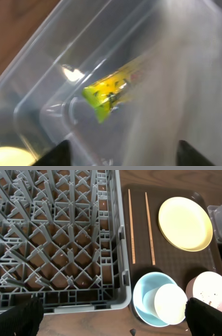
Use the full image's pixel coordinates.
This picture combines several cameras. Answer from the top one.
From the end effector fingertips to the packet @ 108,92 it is 9.6 centimeters.
